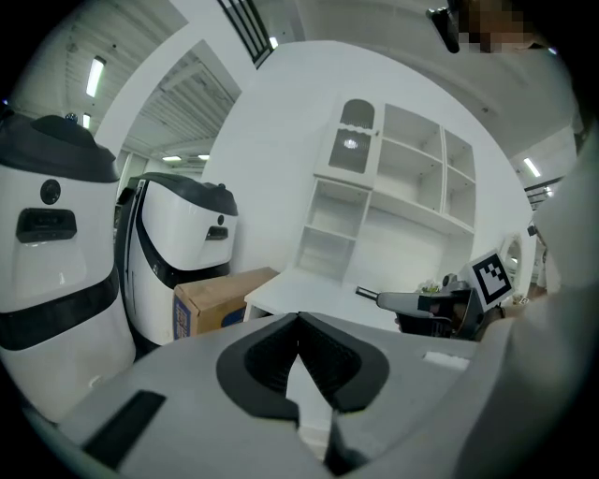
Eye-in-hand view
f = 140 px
Query: At what distance from the camera does the point at (219, 166) appear? I need it in m.
Result: 1.12 m
Query: At what distance from the camera does the point at (362, 268) appear? I need it in m.
Result: 0.85 m
Query: At what distance from the camera does the point at (304, 163) appear? I need it in m.
Result: 0.94 m
